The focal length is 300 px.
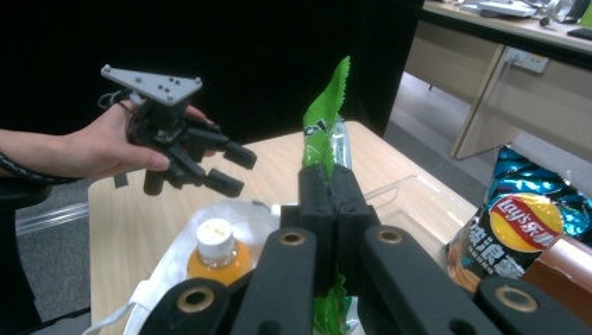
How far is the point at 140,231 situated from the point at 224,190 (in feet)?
0.695

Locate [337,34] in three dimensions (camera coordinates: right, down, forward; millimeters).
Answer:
(197, -641, 1430)

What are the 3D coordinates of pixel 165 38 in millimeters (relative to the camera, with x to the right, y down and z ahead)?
(-455, -459, 1054)

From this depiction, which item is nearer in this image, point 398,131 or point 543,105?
point 543,105

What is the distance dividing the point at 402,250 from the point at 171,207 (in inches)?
19.27

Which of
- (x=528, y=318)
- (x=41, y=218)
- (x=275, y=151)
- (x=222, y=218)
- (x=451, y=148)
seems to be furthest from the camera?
(x=451, y=148)

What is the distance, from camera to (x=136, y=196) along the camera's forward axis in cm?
51.1

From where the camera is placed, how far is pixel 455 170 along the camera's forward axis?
1.639 meters

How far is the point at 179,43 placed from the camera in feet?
3.573

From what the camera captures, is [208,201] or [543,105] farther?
[543,105]

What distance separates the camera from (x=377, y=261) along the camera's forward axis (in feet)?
0.211

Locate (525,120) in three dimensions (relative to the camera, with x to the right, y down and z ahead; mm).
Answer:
(1051, -223, 1372)

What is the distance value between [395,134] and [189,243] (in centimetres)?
176.1

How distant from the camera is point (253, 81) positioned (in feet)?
4.380

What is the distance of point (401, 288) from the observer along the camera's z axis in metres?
0.056

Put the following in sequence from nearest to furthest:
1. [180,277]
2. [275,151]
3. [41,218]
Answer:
[180,277] < [275,151] < [41,218]

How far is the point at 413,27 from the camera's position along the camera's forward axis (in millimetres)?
1244

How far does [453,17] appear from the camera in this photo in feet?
3.608

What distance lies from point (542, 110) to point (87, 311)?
1687 millimetres

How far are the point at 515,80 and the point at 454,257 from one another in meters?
1.370

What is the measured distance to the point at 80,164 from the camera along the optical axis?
1.031 ft

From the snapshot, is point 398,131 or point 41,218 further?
point 398,131

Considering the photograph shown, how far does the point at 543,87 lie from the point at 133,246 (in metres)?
1.600
